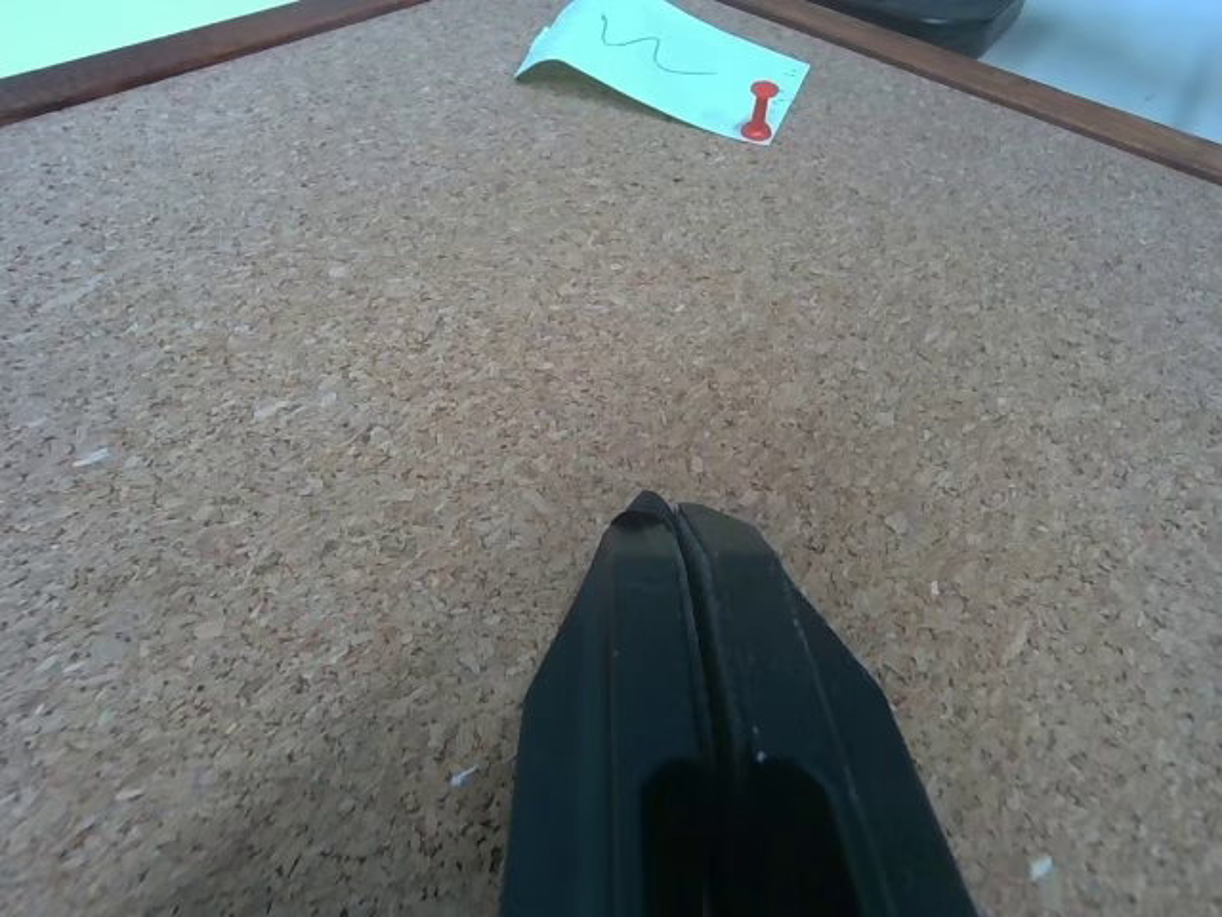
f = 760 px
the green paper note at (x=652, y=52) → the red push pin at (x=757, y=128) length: 4.8 cm.
